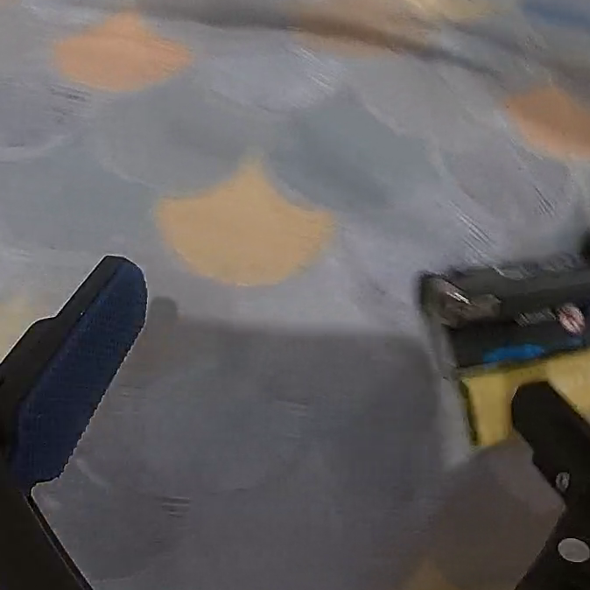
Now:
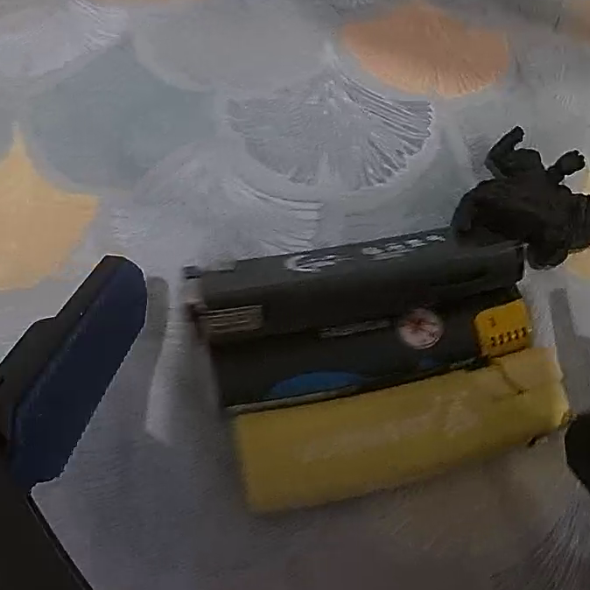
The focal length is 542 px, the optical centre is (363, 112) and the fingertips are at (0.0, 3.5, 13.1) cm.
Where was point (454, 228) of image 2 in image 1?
[585, 254]
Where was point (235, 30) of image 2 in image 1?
[435, 93]
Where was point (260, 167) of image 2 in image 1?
[469, 203]
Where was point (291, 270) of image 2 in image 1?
[503, 276]
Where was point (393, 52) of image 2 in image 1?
[540, 122]
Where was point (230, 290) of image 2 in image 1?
[469, 288]
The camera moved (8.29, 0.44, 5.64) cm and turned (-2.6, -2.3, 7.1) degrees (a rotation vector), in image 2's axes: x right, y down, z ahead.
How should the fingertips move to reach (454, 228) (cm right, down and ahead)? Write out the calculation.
Match in image 1: (585, 254)
Lens distortion: too large to triangulate
Depth ≈ 14.2 cm
Right of the camera = (x - centre x) · depth / focal length = (454 - 363) · 14.2 / 542 = 2.4 cm
Down from the camera = (y - centre y) · depth / focal length = (228 - 112) · 14.2 / 542 = 3.0 cm
From the fingertips = (right, down, depth) - fingertips = (2.4, 3.0, 14.2) - (0.0, 3.5, 13.1) = (2.4, -0.5, 1.1) cm
Between the fingers? maybe
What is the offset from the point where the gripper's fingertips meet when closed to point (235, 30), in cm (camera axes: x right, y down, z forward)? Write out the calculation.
Match in image 1: (435, 93)
Lens distortion: small
Without the rotation = (435, 93) rotated by (2.6, 2.3, -7.1) degrees = (453, 58)
Parallax in x = 453 - 235 = 218 px
Pixels from centre = 453 - 363 = 90 px
Depth = (focal length · move right - pixels from centre · move ahead) / parallax = (542 · 8.29 - 90 · 5.64) / 218 = (4493.18 - 507.6) / 218 = 3985.58 / 218 = 18.3 cm
Right of the camera ≈ -4.5 cm
Down from the camera ≈ -2.9 cm
From the fingertips = (right, down, depth) - fingertips = (-4.5, -2.9, 18.3) - (0.0, 3.5, 13.1) = (-4.5, -6.4, 5.2) cm
Between the fingers? no
